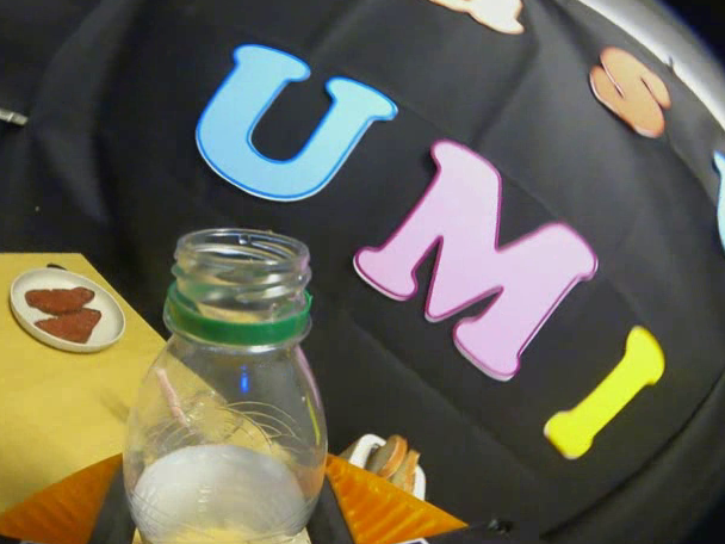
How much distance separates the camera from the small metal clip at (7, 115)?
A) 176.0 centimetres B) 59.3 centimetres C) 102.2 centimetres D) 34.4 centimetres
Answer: B
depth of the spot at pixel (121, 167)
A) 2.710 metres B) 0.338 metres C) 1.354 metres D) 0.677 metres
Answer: D
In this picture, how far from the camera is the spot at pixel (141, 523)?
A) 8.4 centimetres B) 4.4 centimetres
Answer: A
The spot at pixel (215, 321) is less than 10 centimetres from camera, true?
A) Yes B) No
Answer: A
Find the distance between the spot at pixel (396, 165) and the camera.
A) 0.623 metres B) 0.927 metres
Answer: A
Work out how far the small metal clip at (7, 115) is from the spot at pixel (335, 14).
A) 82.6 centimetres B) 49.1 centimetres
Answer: A
